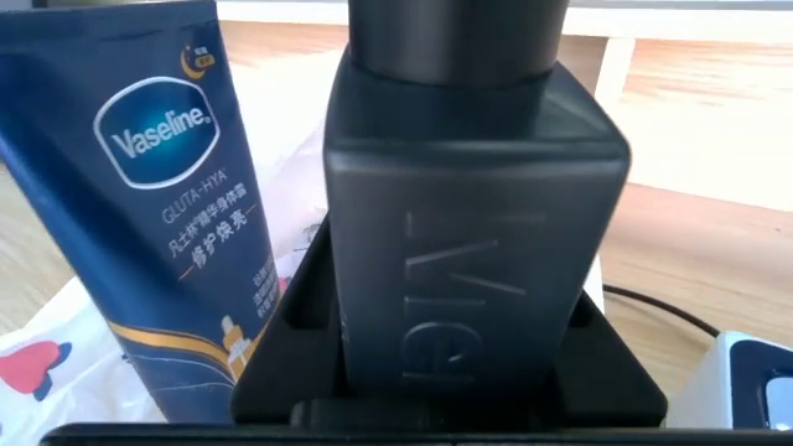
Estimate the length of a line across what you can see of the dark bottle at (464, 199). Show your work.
Actual span ≈ 3.6 cm
Endpoints: (328, 199), (617, 199)
Apparent span = 617 − 328 = 289 px
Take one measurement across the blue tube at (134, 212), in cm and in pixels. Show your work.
Actual span ≈ 6.8 cm
Endpoints: (50, 232), (256, 185)
Apparent span = √((256 − 50)² + (232 − 185)²) = 211 px
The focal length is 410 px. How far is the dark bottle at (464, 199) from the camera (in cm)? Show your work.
Distance = focal length × actual span / apparent span = 410 × 3.6 / 289 = 5.1 cm
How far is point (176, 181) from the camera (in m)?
0.125
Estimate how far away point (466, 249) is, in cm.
5.5
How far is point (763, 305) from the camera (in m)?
0.283
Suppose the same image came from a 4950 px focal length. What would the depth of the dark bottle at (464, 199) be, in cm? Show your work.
Distance = focal length × actual span / apparent span = 4950 × 3.6 / 289 = 61.7 cm
